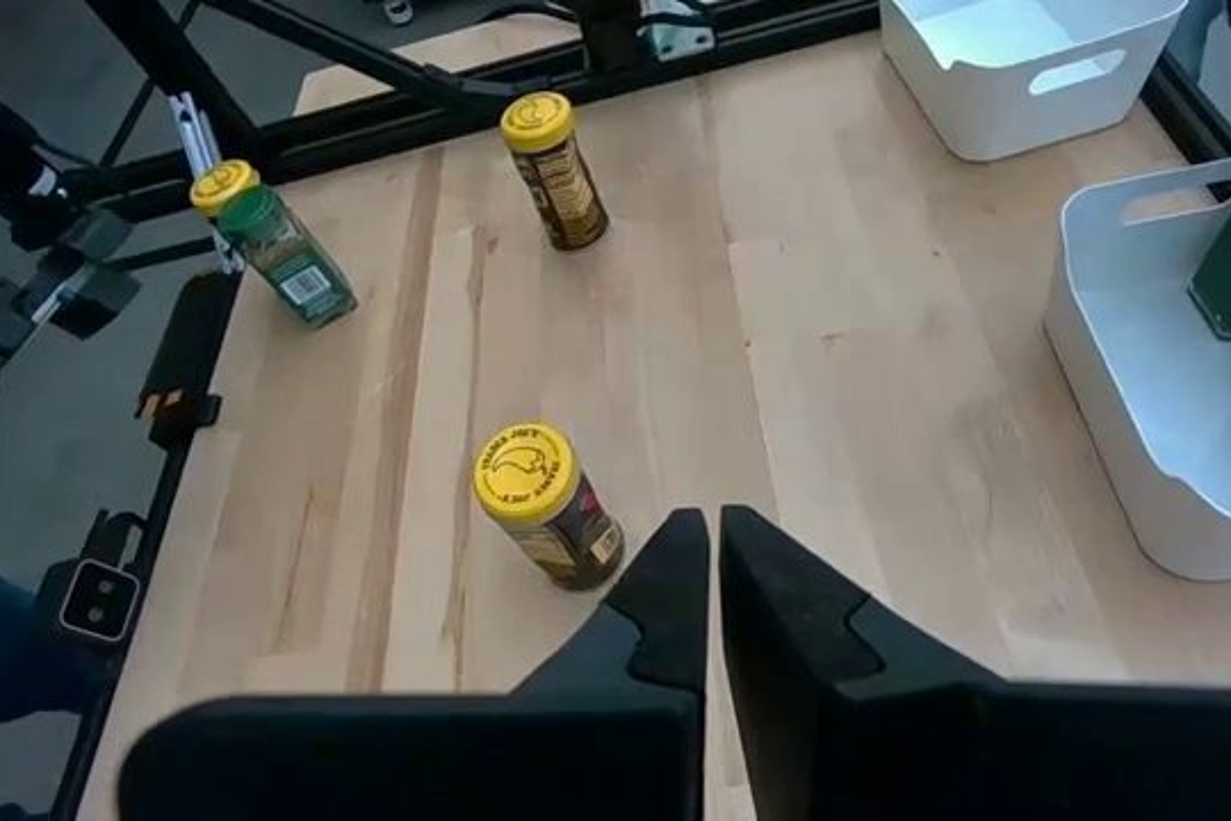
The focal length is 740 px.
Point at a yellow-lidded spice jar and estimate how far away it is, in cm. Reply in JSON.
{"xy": [532, 486], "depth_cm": 33.5}
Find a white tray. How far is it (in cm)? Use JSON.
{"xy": [1166, 379], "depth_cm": 39.7}
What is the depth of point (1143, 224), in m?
0.383
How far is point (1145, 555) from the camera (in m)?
0.356
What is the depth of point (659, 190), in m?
0.579
